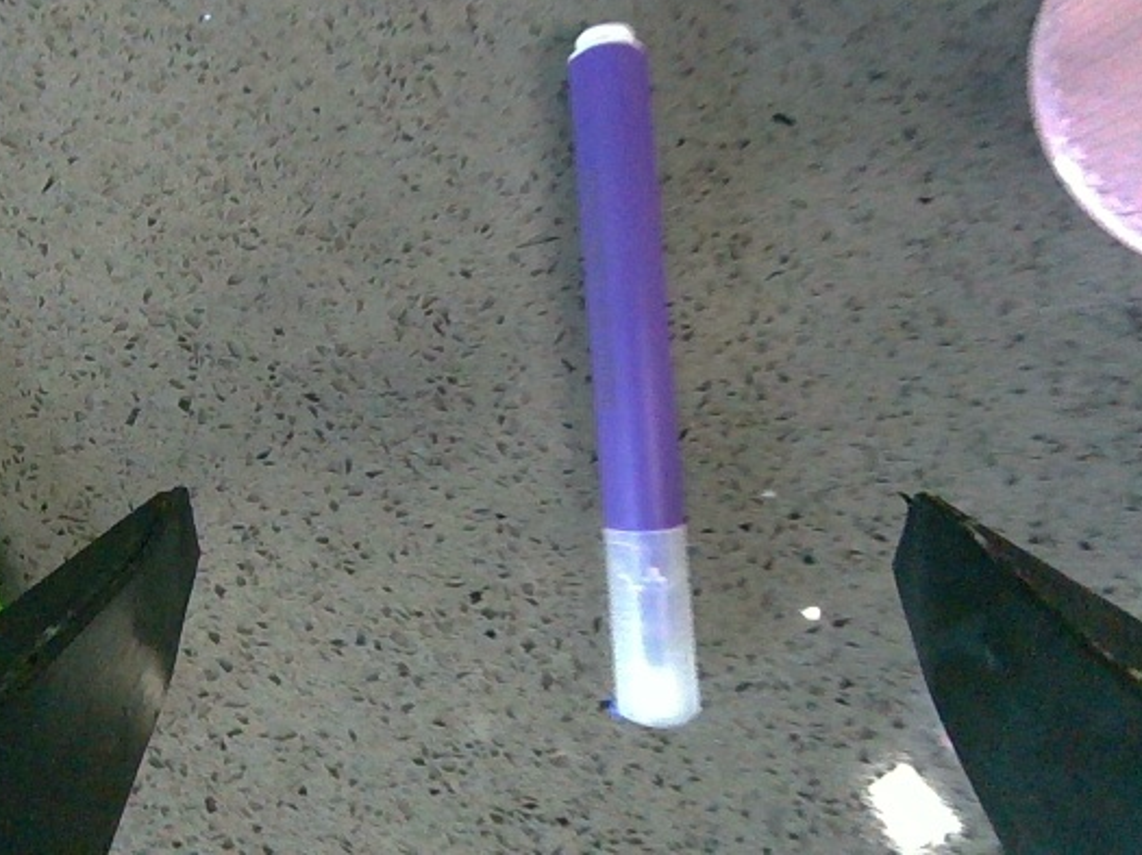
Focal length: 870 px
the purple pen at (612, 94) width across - 14mm
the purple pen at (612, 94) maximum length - 131mm
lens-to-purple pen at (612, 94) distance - 165mm
